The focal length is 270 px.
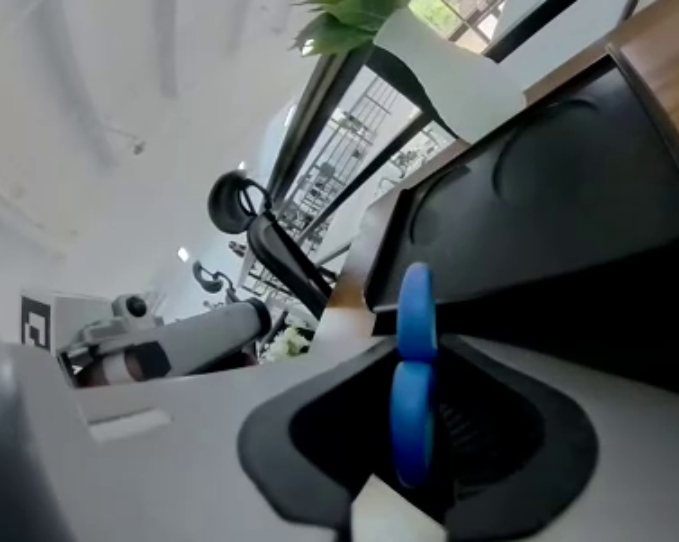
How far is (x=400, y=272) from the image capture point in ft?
0.760

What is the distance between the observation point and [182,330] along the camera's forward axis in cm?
15.6

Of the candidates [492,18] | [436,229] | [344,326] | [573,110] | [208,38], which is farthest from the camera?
[492,18]

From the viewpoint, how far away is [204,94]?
4.426 m

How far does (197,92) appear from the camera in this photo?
4365 millimetres

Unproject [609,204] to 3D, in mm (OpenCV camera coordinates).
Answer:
(114, -23, 78)

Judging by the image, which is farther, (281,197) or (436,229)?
(281,197)

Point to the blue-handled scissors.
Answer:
[411,384]

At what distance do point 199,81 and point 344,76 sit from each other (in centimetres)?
553.3

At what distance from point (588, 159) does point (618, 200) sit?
0.034 m

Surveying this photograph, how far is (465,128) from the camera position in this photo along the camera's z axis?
0.272m

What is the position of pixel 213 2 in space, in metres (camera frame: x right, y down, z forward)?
(-2.228, -3.718, 2.940)

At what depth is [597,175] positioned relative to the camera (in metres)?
0.086

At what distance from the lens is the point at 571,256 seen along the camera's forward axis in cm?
9.2

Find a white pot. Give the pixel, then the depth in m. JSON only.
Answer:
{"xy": [398, 49], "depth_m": 0.233}

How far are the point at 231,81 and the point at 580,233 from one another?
6.060 metres

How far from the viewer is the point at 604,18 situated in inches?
24.76

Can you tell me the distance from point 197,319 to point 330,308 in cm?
45.8
